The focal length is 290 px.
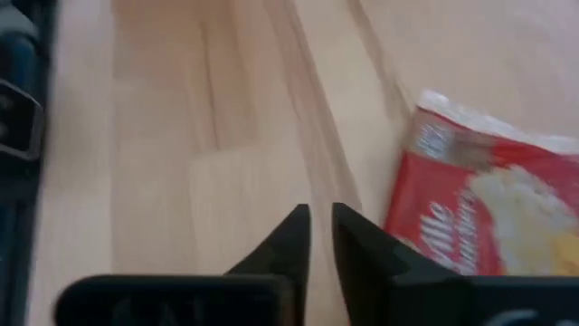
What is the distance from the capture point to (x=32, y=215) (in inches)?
6.75

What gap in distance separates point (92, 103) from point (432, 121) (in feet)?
0.74

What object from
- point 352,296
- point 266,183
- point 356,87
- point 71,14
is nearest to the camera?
point 352,296

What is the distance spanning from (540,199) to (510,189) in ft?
0.05

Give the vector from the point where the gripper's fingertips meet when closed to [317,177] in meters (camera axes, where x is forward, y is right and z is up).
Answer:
(0.058, 0.005, 0.011)

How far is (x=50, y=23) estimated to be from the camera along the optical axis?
235 millimetres

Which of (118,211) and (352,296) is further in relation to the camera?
(118,211)

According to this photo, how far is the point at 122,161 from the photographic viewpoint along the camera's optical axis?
18.1cm

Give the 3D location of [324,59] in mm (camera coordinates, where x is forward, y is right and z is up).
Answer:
(200, 23, 72)

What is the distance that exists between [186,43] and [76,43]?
0.09m

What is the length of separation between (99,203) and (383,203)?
0.16 m

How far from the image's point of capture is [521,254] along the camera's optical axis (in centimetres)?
14.4

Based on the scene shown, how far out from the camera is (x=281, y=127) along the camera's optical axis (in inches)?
7.16

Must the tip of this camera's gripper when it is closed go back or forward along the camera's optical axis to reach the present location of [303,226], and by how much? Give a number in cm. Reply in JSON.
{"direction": "back", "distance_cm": 2.6}

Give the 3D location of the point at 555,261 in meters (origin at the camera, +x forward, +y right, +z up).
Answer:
(0.142, 0.129, -0.047)

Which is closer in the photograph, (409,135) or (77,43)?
(409,135)

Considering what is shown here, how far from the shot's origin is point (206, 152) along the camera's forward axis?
179 mm

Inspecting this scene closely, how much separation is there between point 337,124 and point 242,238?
3.45 inches

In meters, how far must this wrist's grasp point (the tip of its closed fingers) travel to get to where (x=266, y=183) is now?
0.07

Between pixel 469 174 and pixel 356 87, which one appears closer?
pixel 469 174

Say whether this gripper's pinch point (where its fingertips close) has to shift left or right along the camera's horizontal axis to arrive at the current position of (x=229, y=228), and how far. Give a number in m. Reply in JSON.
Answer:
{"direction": "left", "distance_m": 0.044}

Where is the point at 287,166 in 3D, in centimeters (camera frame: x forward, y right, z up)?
(17.2, -0.2, -0.1)

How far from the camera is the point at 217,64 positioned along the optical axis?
0.20 meters

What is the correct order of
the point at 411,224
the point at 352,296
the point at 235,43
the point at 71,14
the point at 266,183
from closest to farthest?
the point at 352,296 → the point at 411,224 → the point at 266,183 → the point at 235,43 → the point at 71,14

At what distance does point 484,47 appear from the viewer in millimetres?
195

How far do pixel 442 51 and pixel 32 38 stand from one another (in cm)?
30.1

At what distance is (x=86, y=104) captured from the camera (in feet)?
0.66
